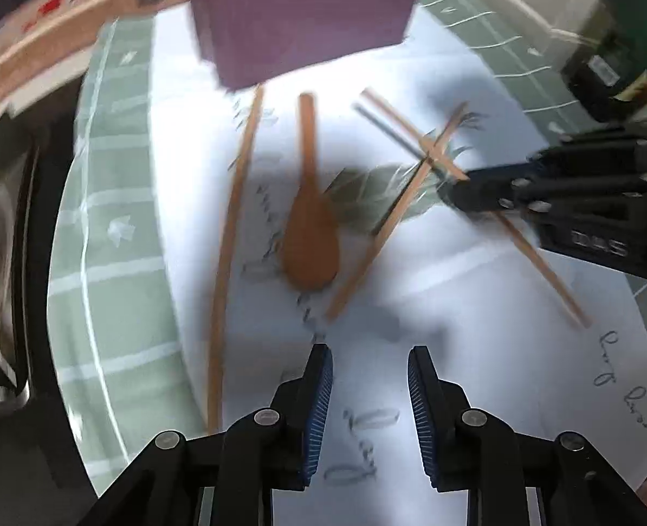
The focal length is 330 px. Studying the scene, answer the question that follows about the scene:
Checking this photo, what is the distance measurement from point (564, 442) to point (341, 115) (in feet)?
0.730

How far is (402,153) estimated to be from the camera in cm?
20.9

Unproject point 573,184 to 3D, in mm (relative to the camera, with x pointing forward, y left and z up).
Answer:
(103, -98, 32)

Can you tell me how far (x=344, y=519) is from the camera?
0.433ft

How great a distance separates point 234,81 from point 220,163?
6.9 cm

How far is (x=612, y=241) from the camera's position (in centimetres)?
7.5

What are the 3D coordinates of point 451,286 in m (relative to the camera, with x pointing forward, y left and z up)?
(0.175, -0.071, -0.013)

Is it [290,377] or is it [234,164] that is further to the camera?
[234,164]

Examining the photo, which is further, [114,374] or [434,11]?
[434,11]

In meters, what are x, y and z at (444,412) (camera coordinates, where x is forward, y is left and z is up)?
(0.075, -0.030, -0.039)

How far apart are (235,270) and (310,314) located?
1.83 inches

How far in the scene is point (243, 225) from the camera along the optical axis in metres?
0.184

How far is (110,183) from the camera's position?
0.581 ft

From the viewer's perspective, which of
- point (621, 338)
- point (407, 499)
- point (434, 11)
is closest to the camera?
point (407, 499)

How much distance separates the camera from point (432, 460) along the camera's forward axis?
0.066 metres

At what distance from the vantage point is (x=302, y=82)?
0.227m

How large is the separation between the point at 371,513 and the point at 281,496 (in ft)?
0.151

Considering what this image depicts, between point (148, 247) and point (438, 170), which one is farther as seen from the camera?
point (438, 170)

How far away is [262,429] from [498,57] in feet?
1.197

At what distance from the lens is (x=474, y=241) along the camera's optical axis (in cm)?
18.6

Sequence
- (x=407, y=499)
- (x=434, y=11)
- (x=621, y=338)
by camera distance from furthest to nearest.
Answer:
(x=434, y=11) → (x=621, y=338) → (x=407, y=499)

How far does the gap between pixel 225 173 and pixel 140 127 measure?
86mm

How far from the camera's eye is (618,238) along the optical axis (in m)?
0.073
